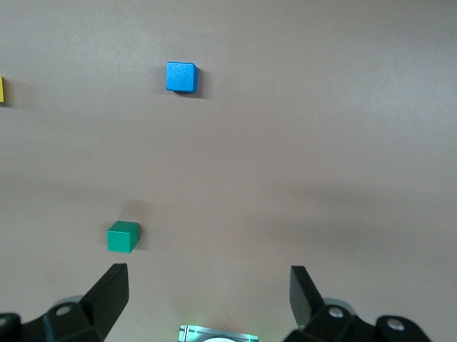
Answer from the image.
Question: If the robot turned its wrist camera as little as possible so that the yellow block located at 2,99 ended up dead centre, would it turn right or left?
Answer: left

Question: With pixel x increasing to the right, is the green cube located at 124,233's x-coordinate minus the image centre's x positive or negative?
Answer: negative

Question: Which side should I shove the green cube located at 124,233 from, right or left, so it slides out of the frame across the closer side edge?
Answer: right

Question: Which image direction, left or right, takes a centred tool away from the yellow block located at 2,99?
Answer: right

